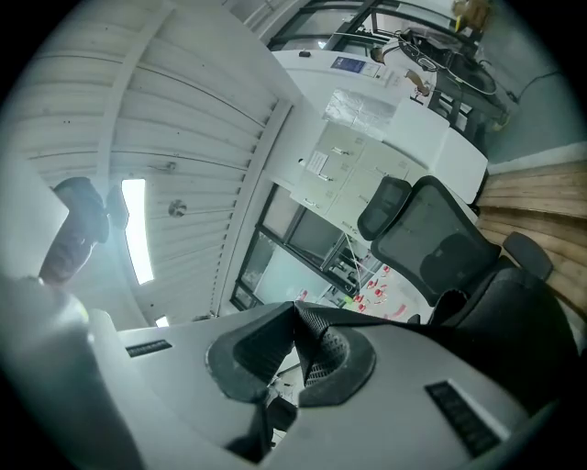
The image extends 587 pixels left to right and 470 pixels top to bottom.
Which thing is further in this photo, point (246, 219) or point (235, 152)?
point (246, 219)

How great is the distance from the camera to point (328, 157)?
1.239 metres

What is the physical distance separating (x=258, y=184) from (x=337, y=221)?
1.450 m

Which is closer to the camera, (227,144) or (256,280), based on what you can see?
(227,144)

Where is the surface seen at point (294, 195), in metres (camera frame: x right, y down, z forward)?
(0.007, -0.412, 1.473)

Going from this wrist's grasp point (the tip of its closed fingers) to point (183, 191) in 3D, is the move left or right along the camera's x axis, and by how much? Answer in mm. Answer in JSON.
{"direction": "left", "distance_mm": 1351}

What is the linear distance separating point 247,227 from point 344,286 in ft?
6.618

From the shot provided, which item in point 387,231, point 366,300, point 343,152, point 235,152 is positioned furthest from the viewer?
point 235,152

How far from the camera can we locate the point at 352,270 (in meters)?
2.188

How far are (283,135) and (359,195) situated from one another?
1521 millimetres

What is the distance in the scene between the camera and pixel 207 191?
1.715 metres

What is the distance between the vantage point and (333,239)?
2202 millimetres

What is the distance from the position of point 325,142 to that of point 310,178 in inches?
15.50

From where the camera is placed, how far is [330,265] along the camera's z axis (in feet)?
7.403

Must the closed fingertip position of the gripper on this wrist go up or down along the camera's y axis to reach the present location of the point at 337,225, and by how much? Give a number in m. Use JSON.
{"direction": "up", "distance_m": 0.138}

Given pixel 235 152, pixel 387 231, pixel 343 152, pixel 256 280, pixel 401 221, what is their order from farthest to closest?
pixel 256 280 → pixel 235 152 → pixel 343 152 → pixel 387 231 → pixel 401 221

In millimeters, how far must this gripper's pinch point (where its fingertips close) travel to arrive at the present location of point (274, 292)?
3018

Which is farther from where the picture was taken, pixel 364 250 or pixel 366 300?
pixel 364 250

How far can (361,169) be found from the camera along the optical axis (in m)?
1.136

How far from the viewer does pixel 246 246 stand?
2.866m

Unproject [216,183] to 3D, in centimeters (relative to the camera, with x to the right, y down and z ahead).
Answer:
(-110.1, -72.4, 176.6)

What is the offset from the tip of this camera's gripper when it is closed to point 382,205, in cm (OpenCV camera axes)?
(46.6, -20.2, 53.4)

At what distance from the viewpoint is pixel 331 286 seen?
7.458ft

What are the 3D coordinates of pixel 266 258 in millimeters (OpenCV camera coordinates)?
(-568, 500, 2779)

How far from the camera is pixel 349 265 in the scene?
7.193 ft

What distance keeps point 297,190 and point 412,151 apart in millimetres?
1166

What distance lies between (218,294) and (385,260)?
12.438ft
